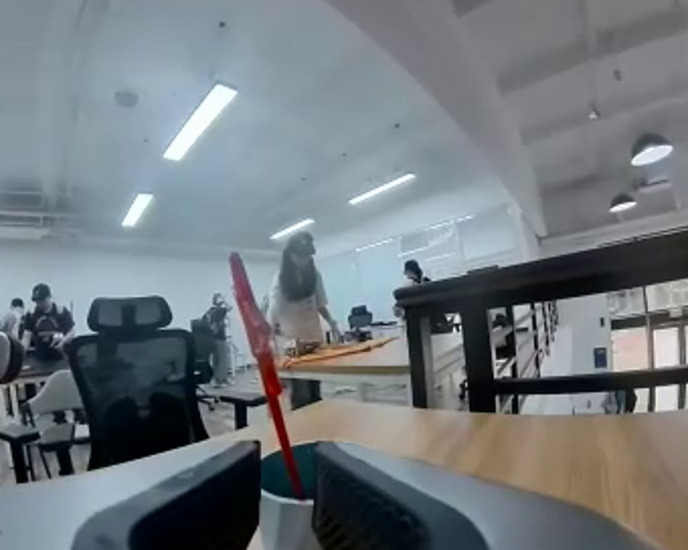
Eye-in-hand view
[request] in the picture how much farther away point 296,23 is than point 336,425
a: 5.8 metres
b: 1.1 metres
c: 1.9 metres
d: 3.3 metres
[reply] c: 1.9 metres
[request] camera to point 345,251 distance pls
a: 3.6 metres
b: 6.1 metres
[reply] b: 6.1 metres
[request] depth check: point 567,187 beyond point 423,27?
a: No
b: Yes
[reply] b: Yes
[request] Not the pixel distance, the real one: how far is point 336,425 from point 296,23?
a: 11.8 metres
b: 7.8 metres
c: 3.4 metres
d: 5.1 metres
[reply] c: 3.4 metres
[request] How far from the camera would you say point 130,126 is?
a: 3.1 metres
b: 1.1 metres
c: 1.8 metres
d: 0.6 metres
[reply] a: 3.1 metres
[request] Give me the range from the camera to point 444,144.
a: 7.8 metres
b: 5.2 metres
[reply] b: 5.2 metres
